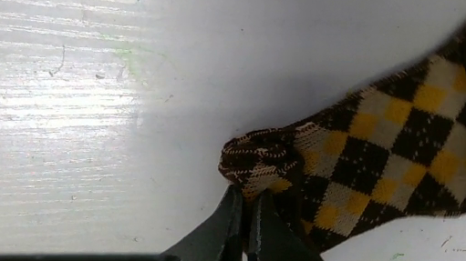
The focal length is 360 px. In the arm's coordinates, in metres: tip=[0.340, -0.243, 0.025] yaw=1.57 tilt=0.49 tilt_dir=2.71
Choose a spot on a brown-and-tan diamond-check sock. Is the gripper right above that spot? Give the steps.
Brown-and-tan diamond-check sock: pixel (412, 145)
Spot straight below the gripper: (245, 175)
Offset right in the picture ~ 0.079 m
Offset up in the picture ~ 0.011 m
Picture right, in the arm's axes = (cos(yaw), sin(yaw)) = (cos(1.57), sin(1.57)) = (0.001, 1.000)
Picture up, in the arm's axes = (-sin(yaw), cos(yaw)) = (-1.000, 0.001)
Move = offset right * picture right + offset up * picture up = 0.079 * (0.001, 1.000) + 0.011 * (-1.000, 0.001) = (-0.011, 0.079) m
Goal = tip + move = (0.340, -0.243) + (-0.011, 0.079) = (0.329, -0.164) m
Length of the move = sqrt((-0.011)**2 + 0.079**2) = 0.080 m
Lined up (within 0.02 m)? 0.080 >= 0.02, so no
